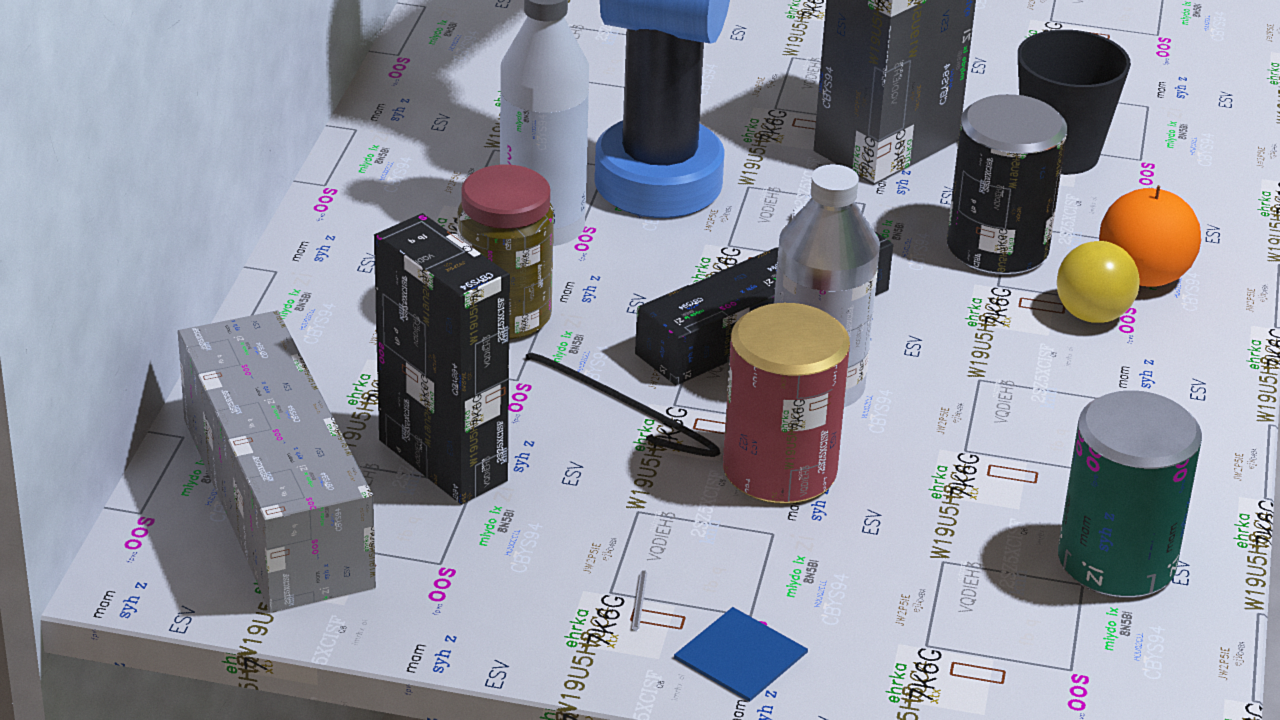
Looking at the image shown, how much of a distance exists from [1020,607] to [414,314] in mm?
412

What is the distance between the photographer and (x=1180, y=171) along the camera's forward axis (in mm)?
2145

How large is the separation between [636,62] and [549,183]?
10.8cm

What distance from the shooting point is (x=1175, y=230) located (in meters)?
1.98

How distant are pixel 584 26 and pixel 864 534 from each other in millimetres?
652

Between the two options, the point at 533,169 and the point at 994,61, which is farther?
the point at 994,61

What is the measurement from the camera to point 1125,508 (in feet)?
5.59

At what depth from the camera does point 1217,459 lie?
1.86 meters

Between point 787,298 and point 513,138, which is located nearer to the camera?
point 787,298

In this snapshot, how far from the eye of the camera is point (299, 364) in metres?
1.79

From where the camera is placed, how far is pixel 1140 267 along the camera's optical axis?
198.7 cm

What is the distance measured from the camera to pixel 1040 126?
1.98 meters

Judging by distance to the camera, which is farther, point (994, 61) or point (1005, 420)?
point (994, 61)

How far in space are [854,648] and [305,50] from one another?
2.152ft

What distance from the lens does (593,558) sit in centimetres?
176.3

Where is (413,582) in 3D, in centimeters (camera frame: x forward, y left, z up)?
(173.9, 13.8, -13.6)

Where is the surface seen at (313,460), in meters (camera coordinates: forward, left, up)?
(1.713, 0.196, -0.060)

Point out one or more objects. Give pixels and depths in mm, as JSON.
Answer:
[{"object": "bottle", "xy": [548, 110], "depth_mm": 1967}]
